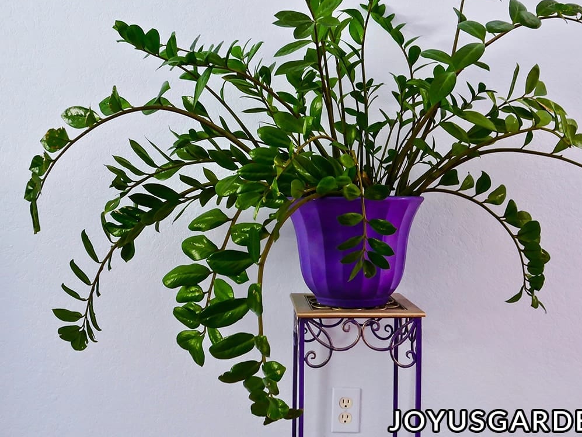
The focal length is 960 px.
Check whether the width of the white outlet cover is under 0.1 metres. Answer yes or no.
yes
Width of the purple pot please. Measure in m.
roughly 0.30 metres
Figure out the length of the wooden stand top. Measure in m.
roughly 0.28 metres
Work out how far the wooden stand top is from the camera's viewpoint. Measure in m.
roughly 2.06 metres
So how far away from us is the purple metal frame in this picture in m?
roughly 2.10 metres
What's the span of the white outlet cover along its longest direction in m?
roughly 0.11 metres
